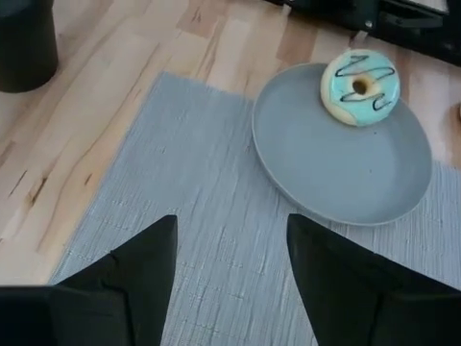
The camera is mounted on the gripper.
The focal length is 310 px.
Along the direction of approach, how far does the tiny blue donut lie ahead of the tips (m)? Roughly 0.251m
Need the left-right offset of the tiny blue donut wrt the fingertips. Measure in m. Right: 0.153m
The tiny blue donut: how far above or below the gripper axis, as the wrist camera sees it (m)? Up: 0.034m
